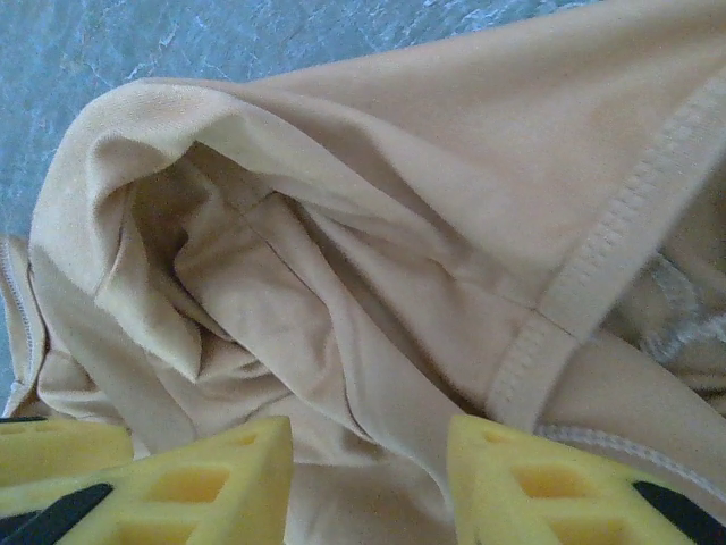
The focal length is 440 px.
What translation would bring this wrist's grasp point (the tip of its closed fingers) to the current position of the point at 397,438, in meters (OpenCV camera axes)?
(0.007, 0.009, 0.023)

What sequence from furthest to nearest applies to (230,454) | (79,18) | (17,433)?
1. (79,18)
2. (17,433)
3. (230,454)

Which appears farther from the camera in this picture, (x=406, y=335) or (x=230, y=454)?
(x=406, y=335)

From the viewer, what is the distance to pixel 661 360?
11.8 cm

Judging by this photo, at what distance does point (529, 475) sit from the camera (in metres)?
0.07

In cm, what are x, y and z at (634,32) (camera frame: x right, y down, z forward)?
(6.4, -5.7, 10.5)

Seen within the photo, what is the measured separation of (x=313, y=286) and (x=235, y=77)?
0.390 feet

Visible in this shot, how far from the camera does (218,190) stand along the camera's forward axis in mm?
128

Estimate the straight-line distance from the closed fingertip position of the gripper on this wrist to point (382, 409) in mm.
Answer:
23

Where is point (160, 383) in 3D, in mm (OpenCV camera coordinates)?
(-67, 37, 142)

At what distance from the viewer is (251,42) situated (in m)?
0.19

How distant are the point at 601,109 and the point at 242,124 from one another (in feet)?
0.28

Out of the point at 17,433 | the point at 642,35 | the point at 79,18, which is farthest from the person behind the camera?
the point at 79,18

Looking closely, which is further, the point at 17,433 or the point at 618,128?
the point at 17,433

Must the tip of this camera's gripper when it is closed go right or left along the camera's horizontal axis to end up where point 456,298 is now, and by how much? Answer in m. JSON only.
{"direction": "right", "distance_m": 0.024}

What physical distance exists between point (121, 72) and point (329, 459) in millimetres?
225

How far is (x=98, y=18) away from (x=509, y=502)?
0.979ft

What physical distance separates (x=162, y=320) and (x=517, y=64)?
0.11m

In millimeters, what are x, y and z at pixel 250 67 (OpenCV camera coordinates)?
(-50, -86, 189)

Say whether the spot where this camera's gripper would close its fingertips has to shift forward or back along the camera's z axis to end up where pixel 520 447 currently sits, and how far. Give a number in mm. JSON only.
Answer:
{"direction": "back", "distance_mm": 19}

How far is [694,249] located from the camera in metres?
0.11

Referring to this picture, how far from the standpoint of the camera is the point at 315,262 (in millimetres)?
129

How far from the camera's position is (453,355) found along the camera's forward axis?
0.12 m

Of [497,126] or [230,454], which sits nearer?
[230,454]

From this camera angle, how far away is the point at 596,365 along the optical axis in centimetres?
11.3

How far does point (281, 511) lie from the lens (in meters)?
0.08

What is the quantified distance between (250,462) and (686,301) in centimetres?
11.4
